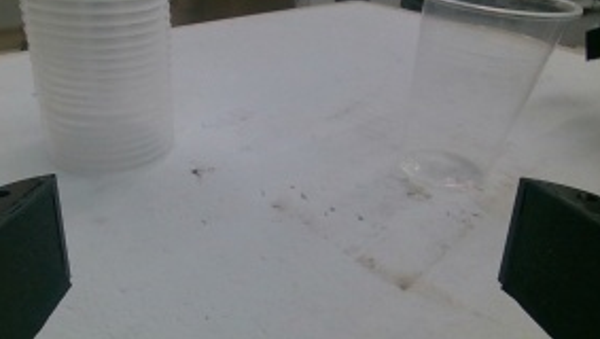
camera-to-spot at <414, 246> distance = 0.213 metres
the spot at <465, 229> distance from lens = 0.230 metres
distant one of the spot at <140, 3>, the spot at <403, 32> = the spot at <403, 32>
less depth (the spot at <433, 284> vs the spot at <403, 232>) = the spot at <433, 284>
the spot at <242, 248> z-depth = 0.195 metres
